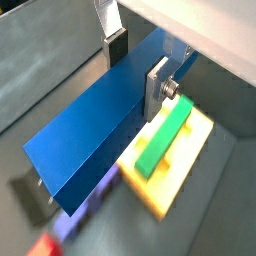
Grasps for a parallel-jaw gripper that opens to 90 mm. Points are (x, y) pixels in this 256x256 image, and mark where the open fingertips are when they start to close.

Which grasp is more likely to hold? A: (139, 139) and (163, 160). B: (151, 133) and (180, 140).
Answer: B

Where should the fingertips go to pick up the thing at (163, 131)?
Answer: [[155, 128], [175, 146]]

